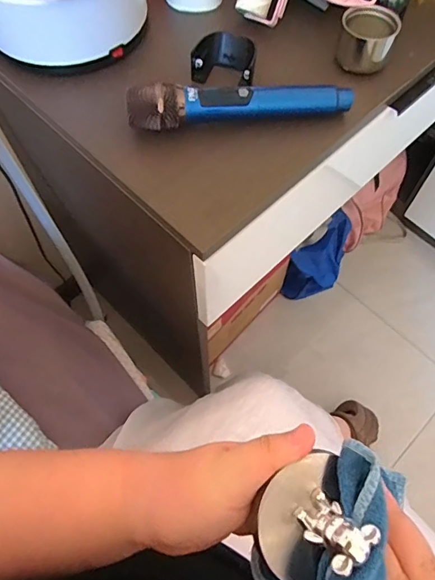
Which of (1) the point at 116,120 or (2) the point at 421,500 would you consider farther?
(2) the point at 421,500

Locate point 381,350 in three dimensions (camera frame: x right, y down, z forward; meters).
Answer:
(0.459, 0.169, 1.239)

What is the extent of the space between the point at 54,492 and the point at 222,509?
0.091m

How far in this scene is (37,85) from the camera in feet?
1.868

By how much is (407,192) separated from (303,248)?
1.292 feet

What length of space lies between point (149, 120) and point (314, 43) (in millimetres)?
265

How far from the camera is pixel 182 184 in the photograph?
19.08 inches

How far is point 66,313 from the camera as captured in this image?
0.715m

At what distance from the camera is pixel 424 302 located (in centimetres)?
128.8

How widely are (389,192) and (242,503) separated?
1.237 metres

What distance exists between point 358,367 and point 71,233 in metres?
0.833

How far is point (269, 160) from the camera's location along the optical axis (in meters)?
0.498

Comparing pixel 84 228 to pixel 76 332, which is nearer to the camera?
pixel 76 332

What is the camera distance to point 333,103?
1.625 feet

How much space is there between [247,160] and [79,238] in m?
0.475

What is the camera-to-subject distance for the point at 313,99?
493 mm

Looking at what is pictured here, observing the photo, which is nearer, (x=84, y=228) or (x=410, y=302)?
(x=84, y=228)

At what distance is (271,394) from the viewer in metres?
0.615

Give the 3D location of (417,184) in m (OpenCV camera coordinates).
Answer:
(0.556, -0.293, 1.232)

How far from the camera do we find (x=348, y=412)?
1038 mm

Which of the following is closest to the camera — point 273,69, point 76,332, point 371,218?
point 273,69

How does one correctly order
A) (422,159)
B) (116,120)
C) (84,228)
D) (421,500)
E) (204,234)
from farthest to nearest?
(422,159), (421,500), (84,228), (116,120), (204,234)

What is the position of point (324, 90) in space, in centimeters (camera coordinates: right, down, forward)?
(11.9, -22.3, 49.4)
